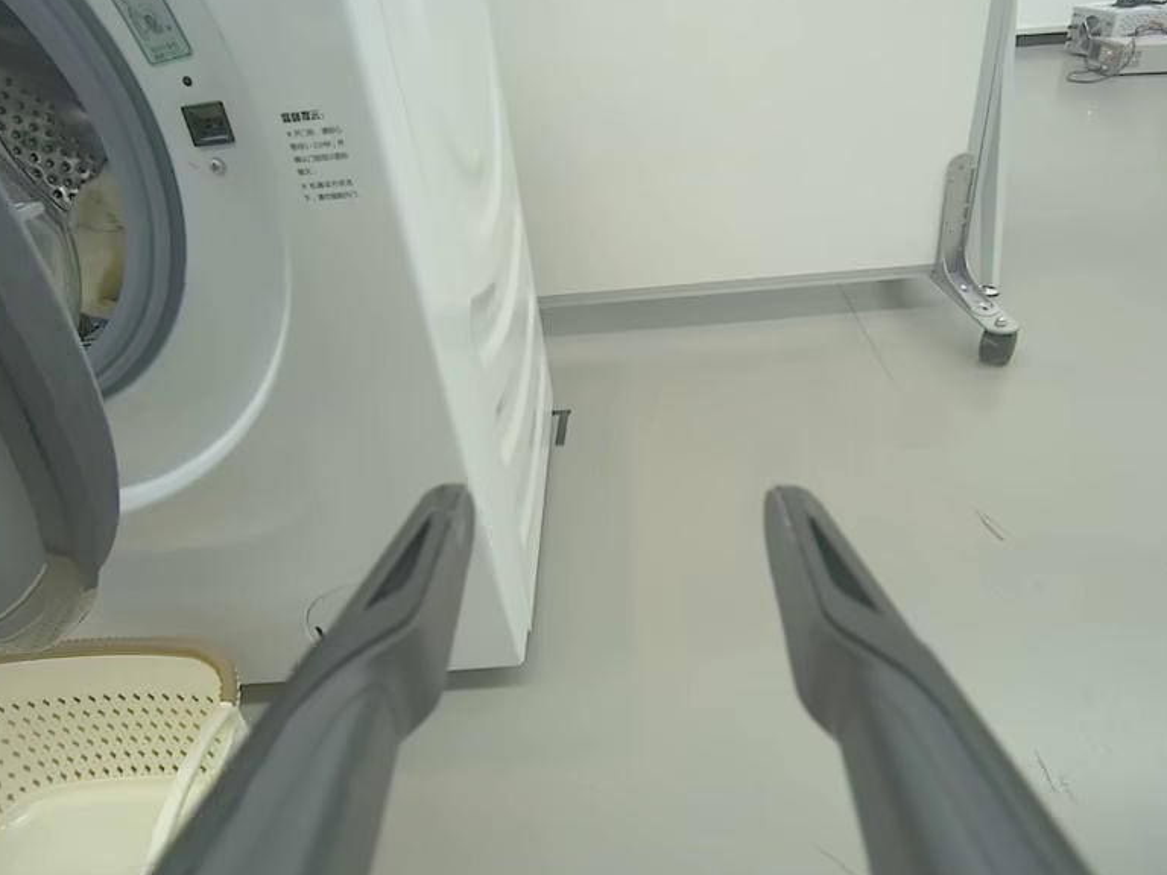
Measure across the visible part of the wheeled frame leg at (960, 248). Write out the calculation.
Actual size ≈ 25.2 cm
Edge pixels: (945, 187), (990, 363)
Size in the image = sqrt((990 - 945)^2 + (363 - 187)^2) = 182 px
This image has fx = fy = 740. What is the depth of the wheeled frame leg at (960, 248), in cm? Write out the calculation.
Depth = focal length * actual size / size in the image = 740 * 25.2 / 182 = 102.5 cm
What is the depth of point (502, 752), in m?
0.597
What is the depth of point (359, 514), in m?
0.511
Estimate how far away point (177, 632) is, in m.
0.583
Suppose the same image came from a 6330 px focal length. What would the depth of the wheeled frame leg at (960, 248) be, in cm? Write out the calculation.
Depth = focal length * actual size / size in the image = 6330 * 25.2 / 182 = 876.5 cm
